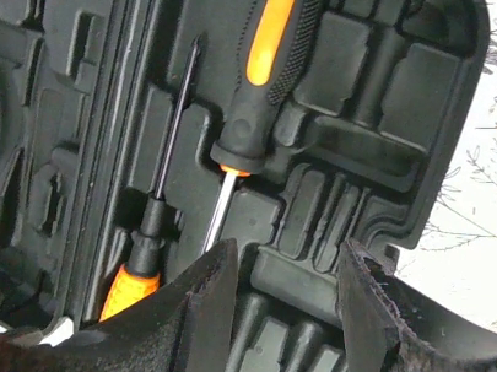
Which vertical edge of the picture, left or right, is nearest to the tool case near <54, 6>?
left

Between saying the tool case near <54, 6> is on the photo's right and saying it is on the photo's left, which is the mistake, the second or the first?
the first

